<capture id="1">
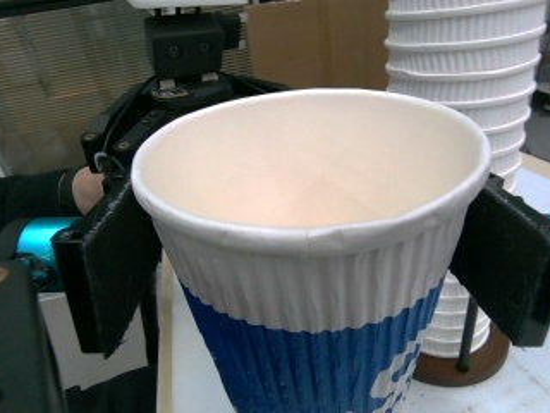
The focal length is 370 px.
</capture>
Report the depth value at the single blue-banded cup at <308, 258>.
57 millimeters
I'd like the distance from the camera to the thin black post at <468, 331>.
248 millimeters
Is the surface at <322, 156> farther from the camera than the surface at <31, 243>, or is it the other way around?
The surface at <322, 156>
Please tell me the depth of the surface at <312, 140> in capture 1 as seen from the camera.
106 millimeters
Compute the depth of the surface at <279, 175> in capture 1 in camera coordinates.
108 millimeters
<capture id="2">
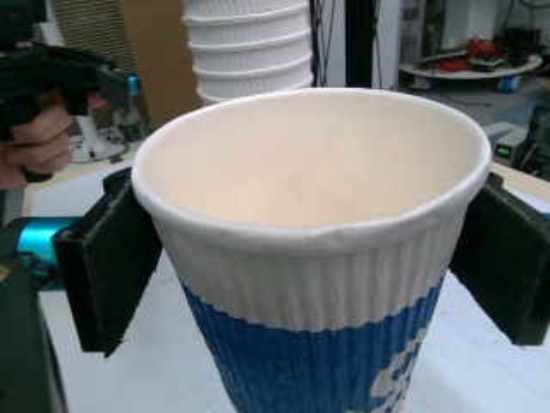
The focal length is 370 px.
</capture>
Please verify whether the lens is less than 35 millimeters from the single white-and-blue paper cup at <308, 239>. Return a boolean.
False
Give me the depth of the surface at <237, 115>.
98 millimeters
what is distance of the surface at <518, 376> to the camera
237 millimeters
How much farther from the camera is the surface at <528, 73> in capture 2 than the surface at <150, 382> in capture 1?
2369 millimeters
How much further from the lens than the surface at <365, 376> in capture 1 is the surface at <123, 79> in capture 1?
2222 millimeters
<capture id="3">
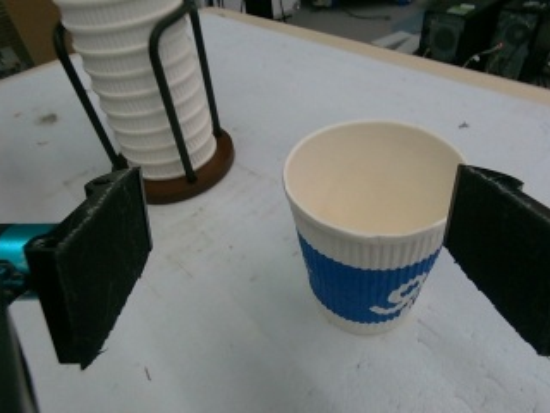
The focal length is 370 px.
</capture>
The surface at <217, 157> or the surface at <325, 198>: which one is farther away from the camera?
The surface at <217, 157>
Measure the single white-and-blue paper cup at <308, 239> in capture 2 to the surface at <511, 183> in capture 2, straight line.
470 millimeters
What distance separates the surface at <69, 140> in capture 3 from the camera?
381 millimeters
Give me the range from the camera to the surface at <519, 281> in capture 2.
77 millimeters
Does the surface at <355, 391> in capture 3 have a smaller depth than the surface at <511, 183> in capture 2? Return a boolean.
True
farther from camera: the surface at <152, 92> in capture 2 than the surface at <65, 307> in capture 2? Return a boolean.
True
